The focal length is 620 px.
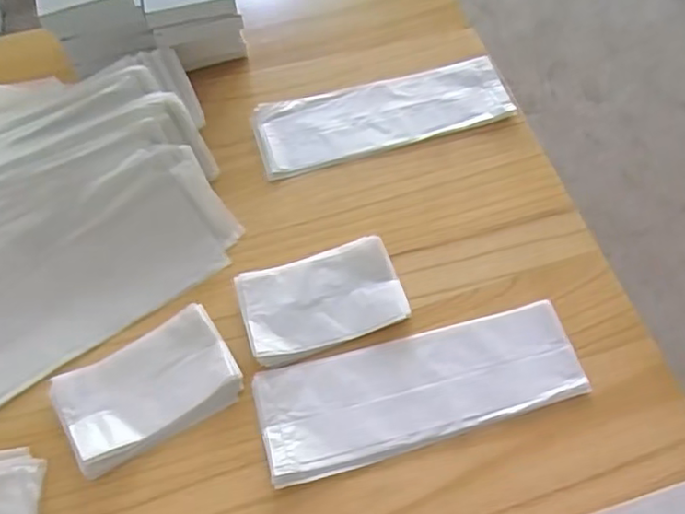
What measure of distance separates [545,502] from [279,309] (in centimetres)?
24.4

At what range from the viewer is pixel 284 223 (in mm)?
560

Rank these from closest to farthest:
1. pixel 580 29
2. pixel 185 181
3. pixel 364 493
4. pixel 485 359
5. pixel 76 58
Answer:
pixel 364 493
pixel 485 359
pixel 185 181
pixel 76 58
pixel 580 29

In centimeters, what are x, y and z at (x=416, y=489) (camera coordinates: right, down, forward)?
(5.2, 16.4, 43.6)

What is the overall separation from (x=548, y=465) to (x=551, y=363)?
77mm

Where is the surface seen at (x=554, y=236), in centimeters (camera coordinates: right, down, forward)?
(18.3, -1.8, 53.0)

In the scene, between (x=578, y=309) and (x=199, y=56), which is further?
(x=199, y=56)

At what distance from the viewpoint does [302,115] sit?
2.021ft

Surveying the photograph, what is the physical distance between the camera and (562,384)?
467 millimetres

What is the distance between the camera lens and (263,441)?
463 mm

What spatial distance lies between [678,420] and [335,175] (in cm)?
34.7

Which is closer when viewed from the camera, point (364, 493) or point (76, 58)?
point (364, 493)

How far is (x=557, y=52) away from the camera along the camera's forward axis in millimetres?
1265

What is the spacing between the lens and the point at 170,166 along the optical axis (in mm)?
538

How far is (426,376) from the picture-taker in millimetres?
478

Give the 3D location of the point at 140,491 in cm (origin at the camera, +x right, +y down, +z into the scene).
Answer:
(-14.4, 16.8, 44.8)

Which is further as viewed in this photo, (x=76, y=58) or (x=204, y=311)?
(x=76, y=58)

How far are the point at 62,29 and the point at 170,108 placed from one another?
136 mm

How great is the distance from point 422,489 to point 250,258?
0.783 ft

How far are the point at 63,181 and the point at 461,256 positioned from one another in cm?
34.0

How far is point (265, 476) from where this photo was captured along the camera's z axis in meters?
0.453

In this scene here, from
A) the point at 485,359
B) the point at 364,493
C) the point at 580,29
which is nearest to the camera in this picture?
the point at 364,493

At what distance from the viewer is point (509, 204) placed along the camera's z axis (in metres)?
0.549
